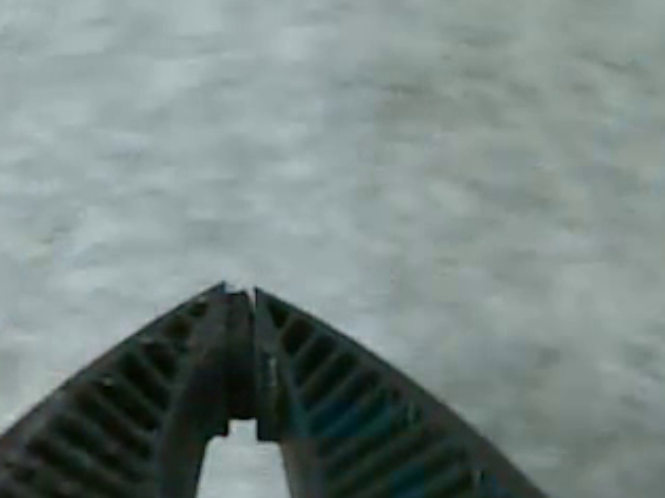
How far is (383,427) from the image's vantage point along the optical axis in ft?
0.35

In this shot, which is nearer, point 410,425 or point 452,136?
point 410,425

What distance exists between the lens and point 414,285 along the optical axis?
0.17 m

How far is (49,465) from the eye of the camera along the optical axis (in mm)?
98

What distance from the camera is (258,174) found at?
6.57 inches

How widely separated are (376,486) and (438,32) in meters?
0.09

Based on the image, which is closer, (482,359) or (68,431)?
(68,431)

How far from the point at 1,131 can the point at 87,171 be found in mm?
16

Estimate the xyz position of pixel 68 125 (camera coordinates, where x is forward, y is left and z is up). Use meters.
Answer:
(0.163, 0.046, 0.021)

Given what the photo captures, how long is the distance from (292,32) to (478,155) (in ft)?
0.13

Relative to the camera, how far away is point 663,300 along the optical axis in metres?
0.17

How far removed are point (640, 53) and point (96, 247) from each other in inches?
4.01

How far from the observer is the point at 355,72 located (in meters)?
0.17

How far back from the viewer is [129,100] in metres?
0.16

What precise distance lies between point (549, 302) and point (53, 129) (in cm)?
9.3

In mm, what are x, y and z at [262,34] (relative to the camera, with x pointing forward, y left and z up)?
(164, 12, 37)

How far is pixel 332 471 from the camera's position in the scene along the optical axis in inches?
3.92

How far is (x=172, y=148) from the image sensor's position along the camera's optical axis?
0.542 ft

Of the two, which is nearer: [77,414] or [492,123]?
[77,414]

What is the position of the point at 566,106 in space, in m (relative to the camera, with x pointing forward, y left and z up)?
(0.170, -0.041, 0.025)

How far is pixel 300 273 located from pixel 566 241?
0.157 ft
